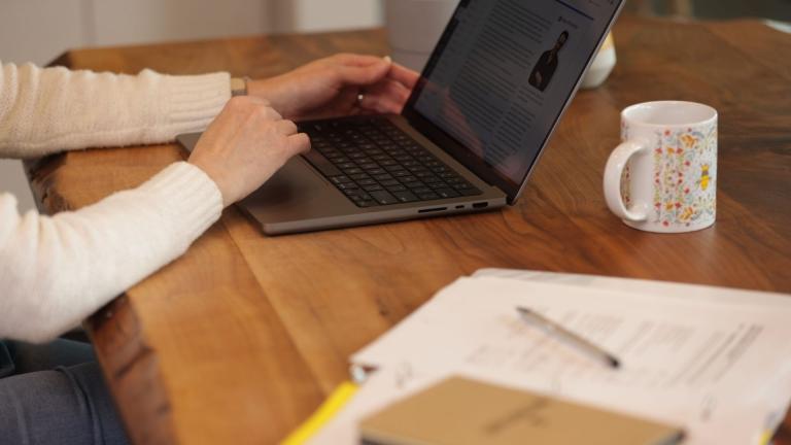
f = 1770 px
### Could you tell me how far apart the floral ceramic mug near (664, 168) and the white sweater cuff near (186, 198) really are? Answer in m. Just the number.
0.393

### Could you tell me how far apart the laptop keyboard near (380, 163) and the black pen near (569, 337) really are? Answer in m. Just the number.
0.433

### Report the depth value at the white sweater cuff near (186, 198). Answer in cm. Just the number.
145.3

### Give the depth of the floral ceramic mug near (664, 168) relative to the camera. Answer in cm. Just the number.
144.7

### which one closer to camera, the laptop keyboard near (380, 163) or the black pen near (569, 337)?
black pen

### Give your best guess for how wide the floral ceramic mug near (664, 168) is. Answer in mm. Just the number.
89

